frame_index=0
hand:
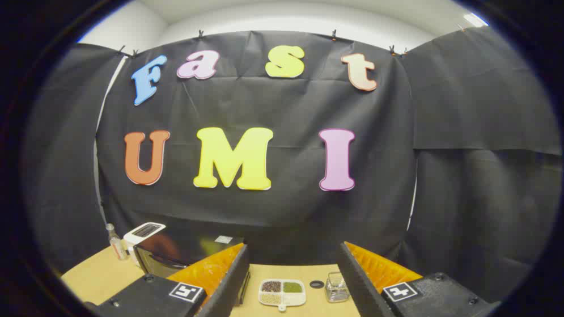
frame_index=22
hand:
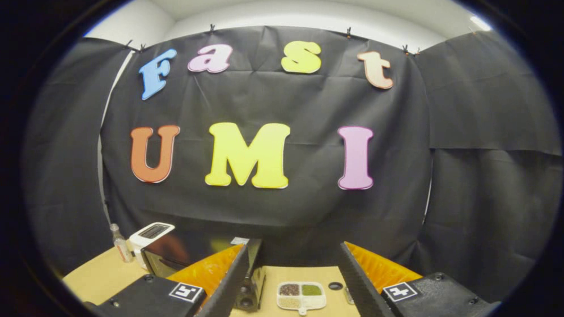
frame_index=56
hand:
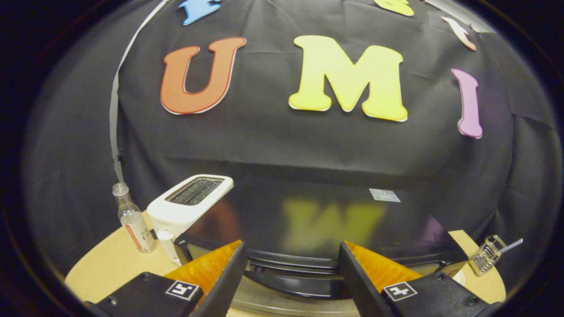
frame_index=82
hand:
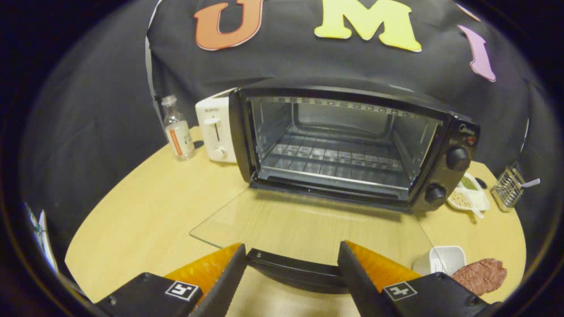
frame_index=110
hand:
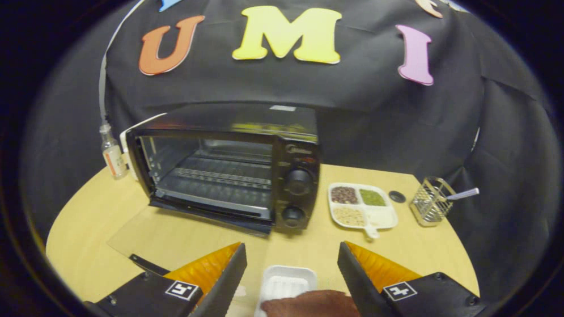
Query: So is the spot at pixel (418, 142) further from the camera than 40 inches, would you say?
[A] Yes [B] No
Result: B
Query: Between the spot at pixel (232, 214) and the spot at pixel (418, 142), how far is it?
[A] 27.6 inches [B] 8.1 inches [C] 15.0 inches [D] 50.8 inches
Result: A
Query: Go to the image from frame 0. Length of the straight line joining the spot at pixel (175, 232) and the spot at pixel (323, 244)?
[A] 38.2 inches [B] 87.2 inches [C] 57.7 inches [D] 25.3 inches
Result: D
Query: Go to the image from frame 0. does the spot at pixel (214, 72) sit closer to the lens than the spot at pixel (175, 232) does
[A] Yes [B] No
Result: B
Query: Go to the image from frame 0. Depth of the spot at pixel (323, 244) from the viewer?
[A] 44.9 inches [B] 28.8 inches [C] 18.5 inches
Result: B
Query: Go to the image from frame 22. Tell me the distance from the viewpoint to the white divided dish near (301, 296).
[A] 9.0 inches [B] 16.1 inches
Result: B
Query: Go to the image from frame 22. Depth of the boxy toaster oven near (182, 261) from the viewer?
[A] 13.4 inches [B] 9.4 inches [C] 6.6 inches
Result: A
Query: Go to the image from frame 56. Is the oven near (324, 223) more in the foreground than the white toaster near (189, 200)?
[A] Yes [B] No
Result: A
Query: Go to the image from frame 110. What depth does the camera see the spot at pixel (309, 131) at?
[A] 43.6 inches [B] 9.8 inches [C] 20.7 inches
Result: B
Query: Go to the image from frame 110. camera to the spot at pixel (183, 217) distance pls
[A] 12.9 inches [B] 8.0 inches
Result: A
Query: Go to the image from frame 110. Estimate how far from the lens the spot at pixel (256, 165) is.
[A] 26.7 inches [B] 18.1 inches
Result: B
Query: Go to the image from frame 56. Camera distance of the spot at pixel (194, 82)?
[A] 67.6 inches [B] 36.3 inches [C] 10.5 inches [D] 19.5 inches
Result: D
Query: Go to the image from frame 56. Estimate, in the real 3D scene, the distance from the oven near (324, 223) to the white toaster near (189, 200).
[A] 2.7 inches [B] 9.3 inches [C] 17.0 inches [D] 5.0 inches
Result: B
